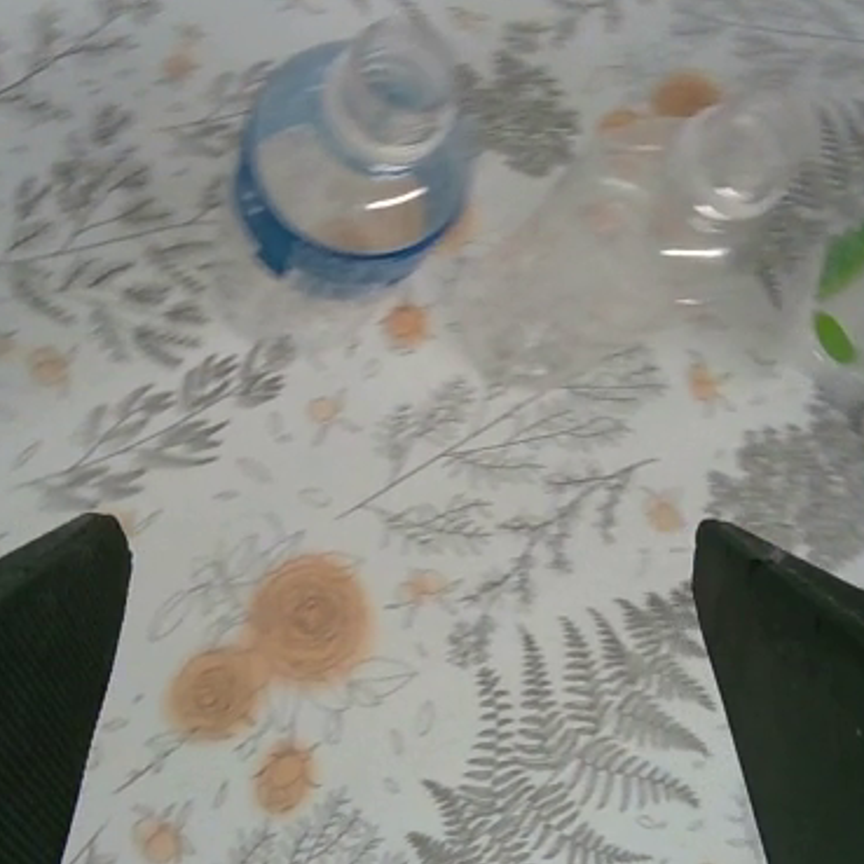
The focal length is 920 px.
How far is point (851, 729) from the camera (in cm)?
9.4
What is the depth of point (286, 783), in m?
0.322
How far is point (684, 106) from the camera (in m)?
0.429
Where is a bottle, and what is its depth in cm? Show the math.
Pixel: (352, 167)
Edge pixels: (236, 160), (462, 203)
Apparent size = sqrt((462 - 236)**2 + (203 - 160)**2) = 230 px
Physical size ~ 6.3 cm
Distance from the camera = focal length * physical size / apparent size = 920 * 6.3 / 230 = 25.2 cm
